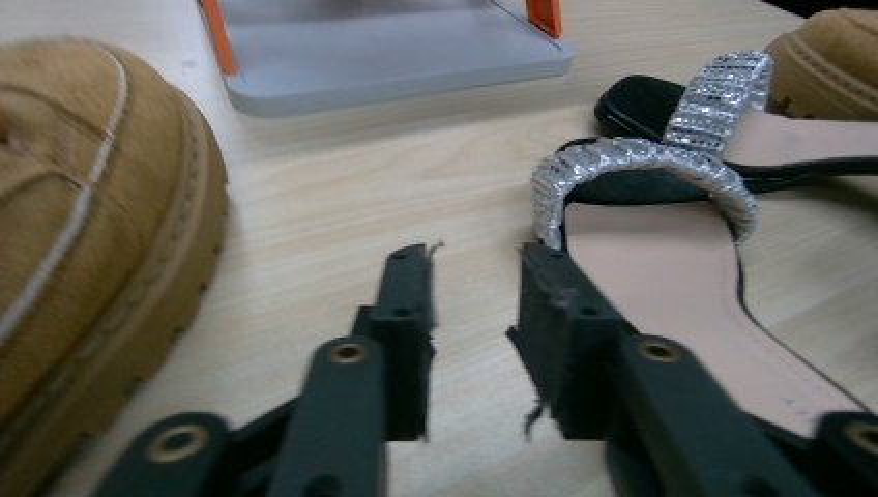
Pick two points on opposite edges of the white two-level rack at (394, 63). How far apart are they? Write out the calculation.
True span ~ 22.8 cm
Opposite edges: (220, 59), (572, 59)
Apparent span = 572 - 220 = 352 px
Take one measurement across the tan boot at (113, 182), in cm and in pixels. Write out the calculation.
True span ~ 11.8 cm
Opposite edges: (113, 46), (113, 419)
Apparent span = 419 - 46 = 373 px
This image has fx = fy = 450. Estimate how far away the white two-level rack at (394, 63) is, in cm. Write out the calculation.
Distance = focal length * true span / apparent span = 450 * 22.8 / 352 = 29.1 cm
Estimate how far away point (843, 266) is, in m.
0.224
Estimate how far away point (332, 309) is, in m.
0.164
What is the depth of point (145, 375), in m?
0.134
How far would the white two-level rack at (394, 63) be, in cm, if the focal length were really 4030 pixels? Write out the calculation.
Distance = focal length * true span / apparent span = 4030 * 22.8 / 352 = 261.0 cm
